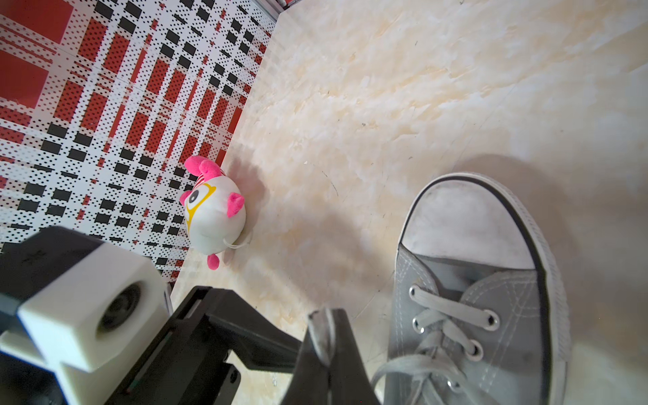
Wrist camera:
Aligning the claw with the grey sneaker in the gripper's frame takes 0.078 m to the right and 0.025 m down.
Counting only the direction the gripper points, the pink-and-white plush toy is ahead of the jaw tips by 0.246 m.
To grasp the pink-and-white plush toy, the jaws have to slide left.
